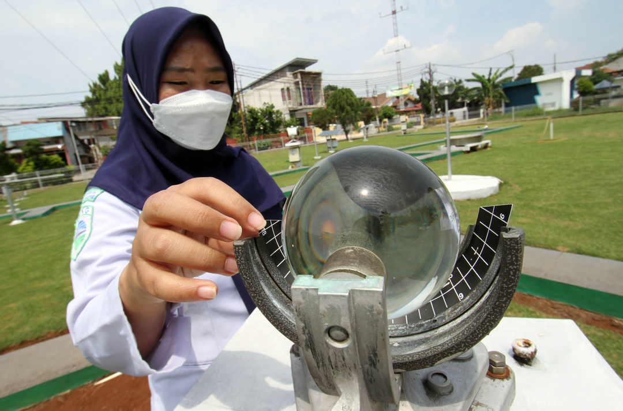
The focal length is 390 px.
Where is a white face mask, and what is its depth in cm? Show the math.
Location: (190, 116)
Edge pixels: (139, 102), (226, 124)
Size in the image = √((226 − 139)² + (124 − 102)²) = 90 px
Real size ≈ 14.9 cm
Depth = focal length × real size / size in the image = 390 × 14.9 / 90 = 64.6 cm
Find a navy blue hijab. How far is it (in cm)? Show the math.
Location: (154, 149)
Edge pixels: (134, 22), (236, 276)
Size in the image = √((236 − 134)² + (276 − 22)²) = 274 px
Real size ≈ 45.9 cm
Depth = focal length × real size / size in the image = 390 × 45.9 / 274 = 65.3 cm
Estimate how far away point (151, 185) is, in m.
0.622
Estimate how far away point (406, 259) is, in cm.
34.7
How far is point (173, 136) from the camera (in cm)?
65.9
